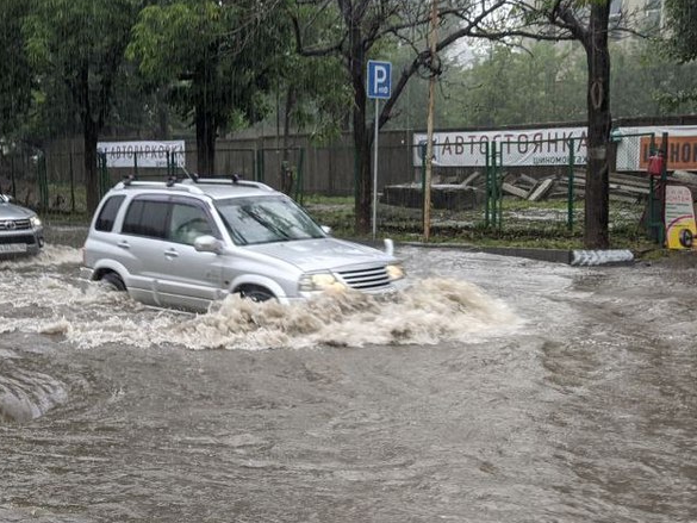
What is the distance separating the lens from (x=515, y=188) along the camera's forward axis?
30.4 metres

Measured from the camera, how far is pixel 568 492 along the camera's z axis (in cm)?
633

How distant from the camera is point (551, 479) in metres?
6.57

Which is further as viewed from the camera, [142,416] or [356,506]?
[142,416]

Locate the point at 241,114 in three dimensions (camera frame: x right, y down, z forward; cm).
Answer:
(-244, -333, 2510)

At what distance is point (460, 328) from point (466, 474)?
15.0 ft

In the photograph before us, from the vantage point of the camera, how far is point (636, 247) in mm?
18756

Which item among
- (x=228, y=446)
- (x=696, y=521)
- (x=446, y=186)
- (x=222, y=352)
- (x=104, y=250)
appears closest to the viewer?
(x=696, y=521)

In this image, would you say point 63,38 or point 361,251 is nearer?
point 361,251

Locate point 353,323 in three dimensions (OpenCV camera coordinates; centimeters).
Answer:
(4, 60, 1067)

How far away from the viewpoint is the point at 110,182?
35.2 meters

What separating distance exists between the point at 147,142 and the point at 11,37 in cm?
1110

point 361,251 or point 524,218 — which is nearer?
point 361,251

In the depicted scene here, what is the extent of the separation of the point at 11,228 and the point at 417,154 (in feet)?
62.1

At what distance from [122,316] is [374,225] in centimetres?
884

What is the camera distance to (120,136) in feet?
128

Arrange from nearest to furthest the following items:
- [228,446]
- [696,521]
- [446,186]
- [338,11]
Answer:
[696,521]
[228,446]
[338,11]
[446,186]

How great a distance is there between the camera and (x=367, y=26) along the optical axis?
2137cm

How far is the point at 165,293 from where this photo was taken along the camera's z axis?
1194 cm

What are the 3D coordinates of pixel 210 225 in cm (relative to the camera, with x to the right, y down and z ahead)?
(-146, -38, 1164)

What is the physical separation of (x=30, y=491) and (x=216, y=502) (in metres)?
1.11

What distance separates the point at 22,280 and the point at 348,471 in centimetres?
979

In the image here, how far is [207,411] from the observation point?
8145 mm
